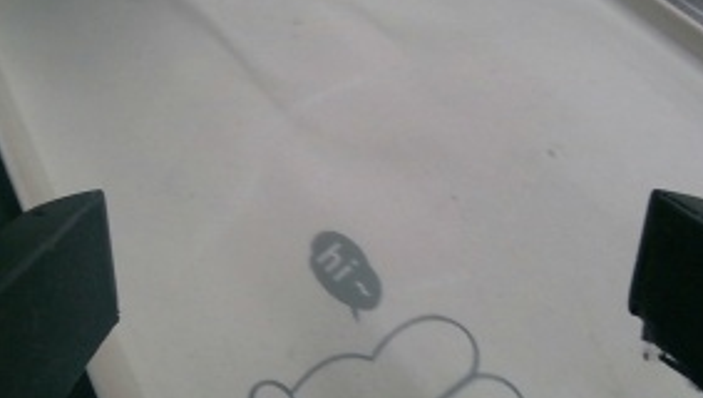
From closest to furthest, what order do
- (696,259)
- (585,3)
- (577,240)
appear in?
(696,259)
(577,240)
(585,3)

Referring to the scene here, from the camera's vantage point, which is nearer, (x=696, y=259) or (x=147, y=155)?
(x=696, y=259)

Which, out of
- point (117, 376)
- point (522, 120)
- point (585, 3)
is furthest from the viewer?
point (585, 3)

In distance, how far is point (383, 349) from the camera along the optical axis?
177mm

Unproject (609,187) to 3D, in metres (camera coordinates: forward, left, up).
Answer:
(0.207, -0.096, 0.004)

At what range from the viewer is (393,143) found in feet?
0.705

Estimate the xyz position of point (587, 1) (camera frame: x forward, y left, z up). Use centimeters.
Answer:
(25.3, -11.0, 9.2)

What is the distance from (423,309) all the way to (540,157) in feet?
0.255

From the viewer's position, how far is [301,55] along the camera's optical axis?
236 millimetres

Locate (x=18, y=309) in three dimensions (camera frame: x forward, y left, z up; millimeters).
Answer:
(63, 40, -13)

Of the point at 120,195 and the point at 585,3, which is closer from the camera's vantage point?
the point at 120,195

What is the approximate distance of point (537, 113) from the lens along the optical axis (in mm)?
223

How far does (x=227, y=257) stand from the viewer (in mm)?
191

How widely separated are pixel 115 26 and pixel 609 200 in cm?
22.4

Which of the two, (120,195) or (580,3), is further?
(580,3)

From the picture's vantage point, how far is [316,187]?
20.4cm

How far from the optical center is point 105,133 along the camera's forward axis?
214 mm

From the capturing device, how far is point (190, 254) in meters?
0.191

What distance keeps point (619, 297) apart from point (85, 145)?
20.6cm

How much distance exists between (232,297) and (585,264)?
12.2cm

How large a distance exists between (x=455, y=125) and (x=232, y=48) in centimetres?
10.4

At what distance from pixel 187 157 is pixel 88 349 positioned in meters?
0.136

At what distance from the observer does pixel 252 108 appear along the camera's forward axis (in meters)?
0.222
